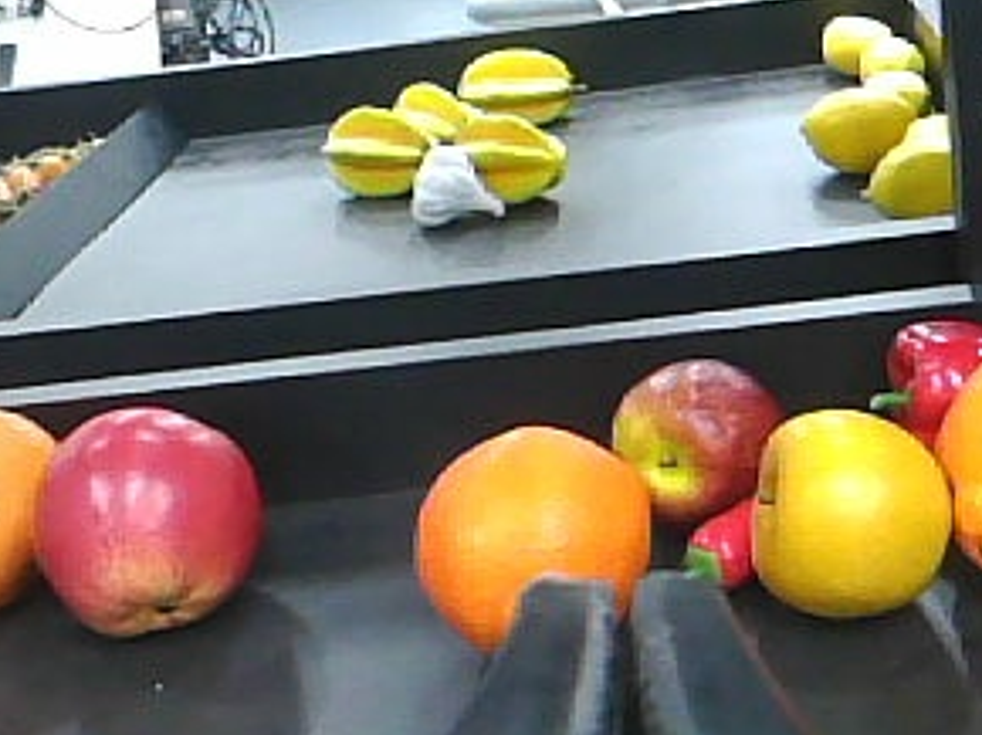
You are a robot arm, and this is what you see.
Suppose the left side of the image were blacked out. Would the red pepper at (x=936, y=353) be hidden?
no
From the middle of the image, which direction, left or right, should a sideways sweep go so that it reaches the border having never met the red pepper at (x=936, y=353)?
left
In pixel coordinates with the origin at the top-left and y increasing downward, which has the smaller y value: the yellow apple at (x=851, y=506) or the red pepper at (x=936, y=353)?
the red pepper
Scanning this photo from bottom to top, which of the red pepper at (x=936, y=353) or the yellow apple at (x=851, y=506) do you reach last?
the red pepper
